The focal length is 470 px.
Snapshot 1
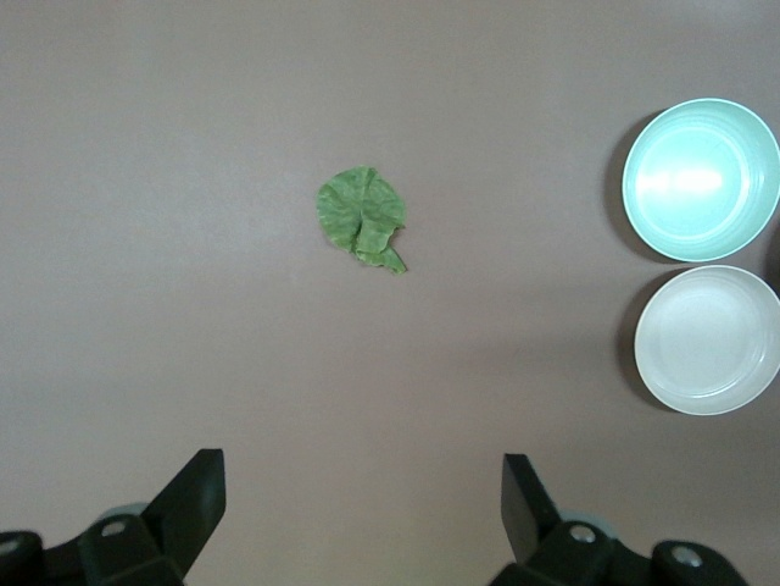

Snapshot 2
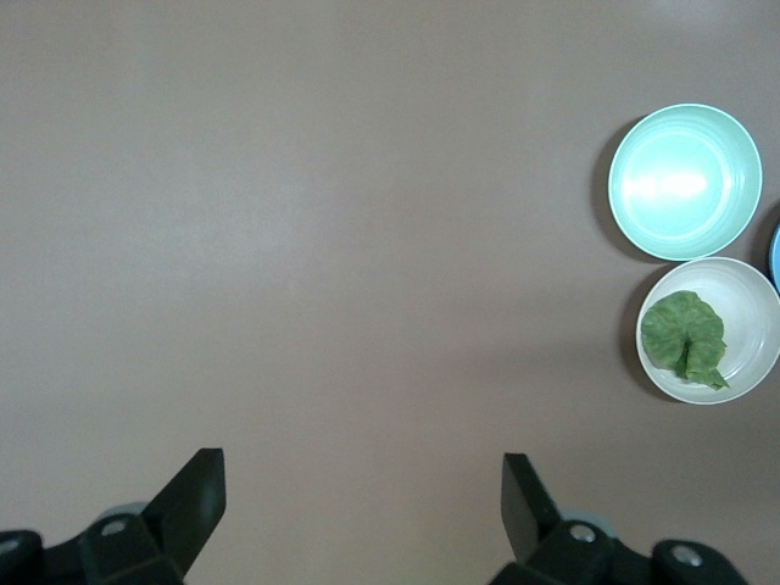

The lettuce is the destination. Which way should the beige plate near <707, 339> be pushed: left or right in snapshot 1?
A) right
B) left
B
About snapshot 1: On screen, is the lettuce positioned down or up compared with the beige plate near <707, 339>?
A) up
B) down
A
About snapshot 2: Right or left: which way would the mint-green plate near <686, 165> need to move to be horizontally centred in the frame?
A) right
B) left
B
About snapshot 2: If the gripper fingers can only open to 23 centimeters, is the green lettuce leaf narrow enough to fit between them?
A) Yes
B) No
A
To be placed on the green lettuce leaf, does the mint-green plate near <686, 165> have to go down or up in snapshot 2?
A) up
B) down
B
